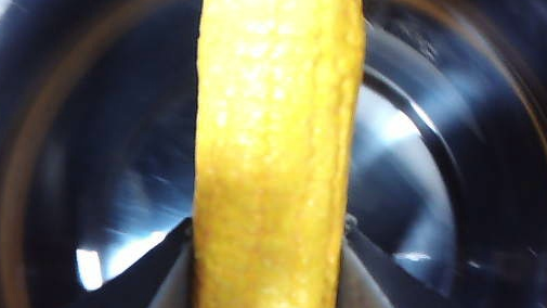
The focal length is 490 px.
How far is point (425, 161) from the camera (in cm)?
18.4
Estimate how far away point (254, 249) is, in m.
0.095
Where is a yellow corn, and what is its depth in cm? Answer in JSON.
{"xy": [281, 40], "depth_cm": 9.2}
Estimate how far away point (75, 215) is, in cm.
18.8
